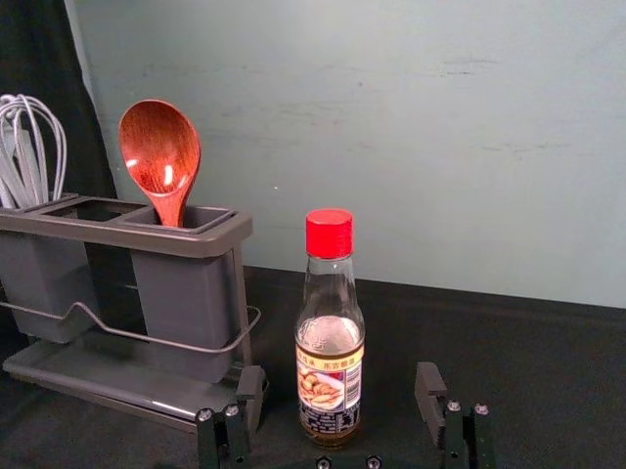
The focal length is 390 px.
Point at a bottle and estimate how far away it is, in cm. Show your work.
Position in the image: (330, 376)
Edge pixels: (295, 328), (364, 328)
Span in the image = 364 - 295 = 69 px
True span ≈ 4.4 cm
Depth = focal length × true span / span in the image = 390 × 4.4 / 69 = 24.9 cm
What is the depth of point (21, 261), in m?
0.302
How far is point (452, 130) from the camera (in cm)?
70.0
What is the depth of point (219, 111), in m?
0.806
